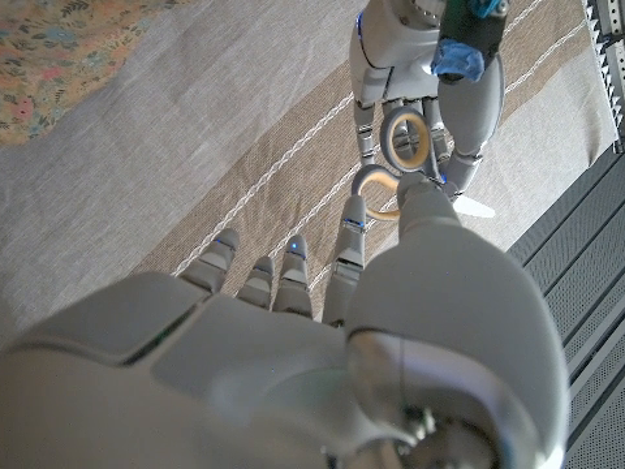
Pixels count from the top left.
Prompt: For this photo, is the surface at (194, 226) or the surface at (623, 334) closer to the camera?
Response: surface at (194, 226)

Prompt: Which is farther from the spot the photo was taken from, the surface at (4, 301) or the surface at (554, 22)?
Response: surface at (554, 22)

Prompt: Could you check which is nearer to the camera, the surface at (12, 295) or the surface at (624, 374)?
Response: surface at (12, 295)

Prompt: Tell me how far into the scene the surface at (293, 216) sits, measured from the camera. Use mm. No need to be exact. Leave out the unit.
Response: 595

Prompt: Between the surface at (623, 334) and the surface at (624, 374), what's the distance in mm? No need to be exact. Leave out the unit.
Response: 156

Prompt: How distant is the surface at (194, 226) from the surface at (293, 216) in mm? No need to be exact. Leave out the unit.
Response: 182

